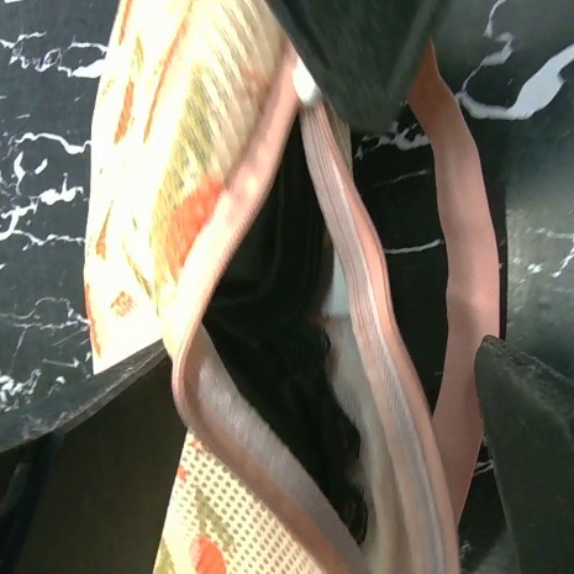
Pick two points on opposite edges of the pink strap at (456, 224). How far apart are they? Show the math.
True span ≈ 14.1 cm
Edge pixels: (446, 84), (474, 465)
Apparent span = √((474 - 446)² + (465 - 84)²) = 382 px
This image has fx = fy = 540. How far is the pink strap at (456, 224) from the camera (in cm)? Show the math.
Distance = focal length · true span / apparent span = 540 · 14.1 / 382 = 19.9 cm
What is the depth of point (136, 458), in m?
0.108
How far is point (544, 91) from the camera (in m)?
0.188
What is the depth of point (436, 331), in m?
0.204
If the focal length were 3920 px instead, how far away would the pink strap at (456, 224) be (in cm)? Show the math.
Distance = focal length · true span / apparent span = 3920 · 14.1 / 382 = 144.7 cm
